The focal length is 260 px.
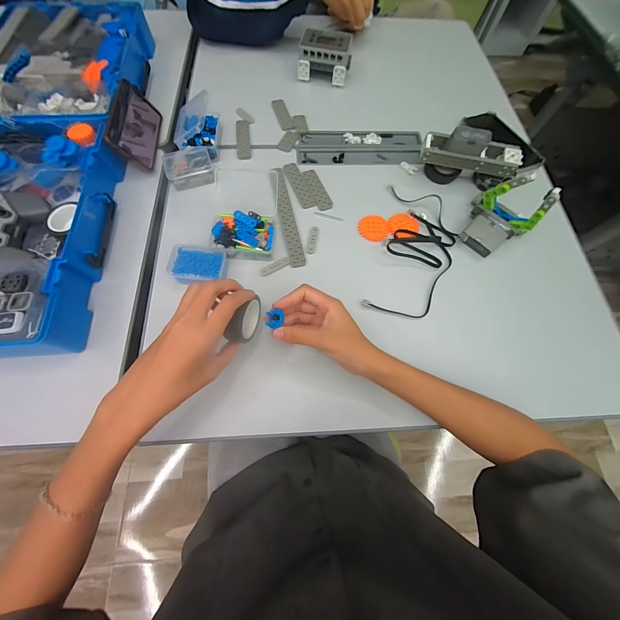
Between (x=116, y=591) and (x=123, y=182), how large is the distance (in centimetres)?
102.4

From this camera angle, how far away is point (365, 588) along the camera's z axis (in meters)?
0.23

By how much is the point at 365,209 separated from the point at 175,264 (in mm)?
314

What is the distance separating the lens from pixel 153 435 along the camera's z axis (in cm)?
31.8

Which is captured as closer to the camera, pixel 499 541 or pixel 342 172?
pixel 499 541

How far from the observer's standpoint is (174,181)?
1.437ft

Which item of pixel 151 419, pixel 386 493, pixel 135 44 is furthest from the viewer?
pixel 135 44

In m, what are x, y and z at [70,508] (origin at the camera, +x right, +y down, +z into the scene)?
(-0.195, 0.162, 0.215)

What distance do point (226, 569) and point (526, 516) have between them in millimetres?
298

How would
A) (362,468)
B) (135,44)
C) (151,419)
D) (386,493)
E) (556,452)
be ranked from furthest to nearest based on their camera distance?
(135,44)
(362,468)
(386,493)
(556,452)
(151,419)

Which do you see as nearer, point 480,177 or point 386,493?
point 386,493

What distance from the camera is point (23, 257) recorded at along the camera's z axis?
1.188ft

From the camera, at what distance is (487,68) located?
594 millimetres

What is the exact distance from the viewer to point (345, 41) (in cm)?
53.5

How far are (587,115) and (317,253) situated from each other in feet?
4.17

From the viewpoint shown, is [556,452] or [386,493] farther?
[386,493]

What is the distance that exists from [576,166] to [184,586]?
5.405ft

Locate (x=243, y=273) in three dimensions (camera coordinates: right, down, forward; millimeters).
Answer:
(-102, -56, 406)

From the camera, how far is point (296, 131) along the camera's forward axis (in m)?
0.51

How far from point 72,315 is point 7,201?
0.707ft

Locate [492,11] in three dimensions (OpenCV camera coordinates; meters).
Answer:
(1.038, -1.699, 1.500)

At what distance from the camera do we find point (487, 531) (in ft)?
0.87

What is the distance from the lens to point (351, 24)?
0.59m
